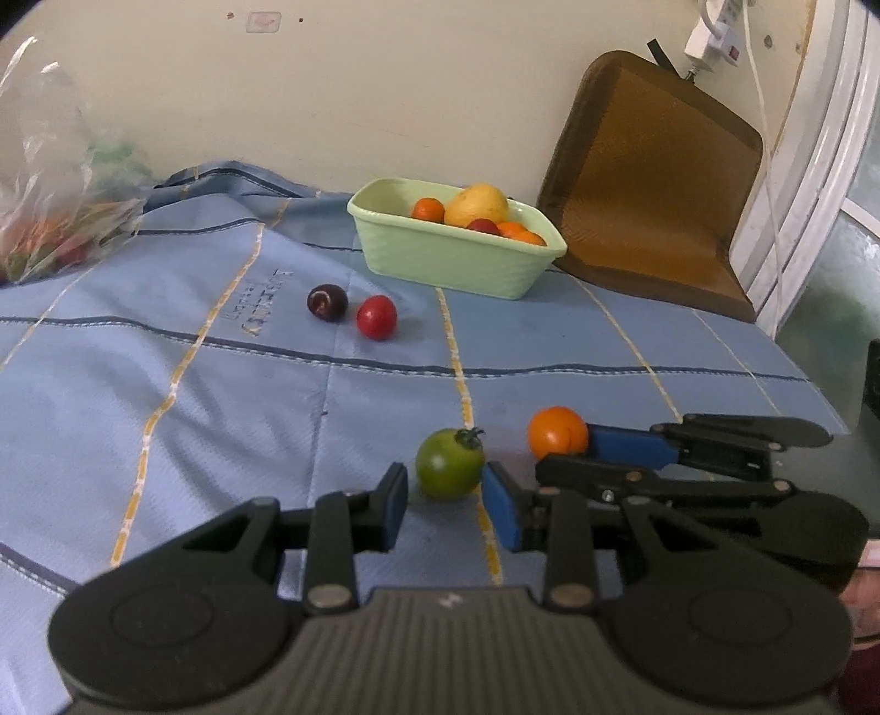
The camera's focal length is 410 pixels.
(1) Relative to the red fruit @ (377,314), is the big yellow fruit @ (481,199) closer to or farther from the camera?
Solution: farther
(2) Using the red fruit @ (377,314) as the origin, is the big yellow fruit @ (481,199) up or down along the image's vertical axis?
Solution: up
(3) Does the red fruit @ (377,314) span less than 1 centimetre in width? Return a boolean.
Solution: false
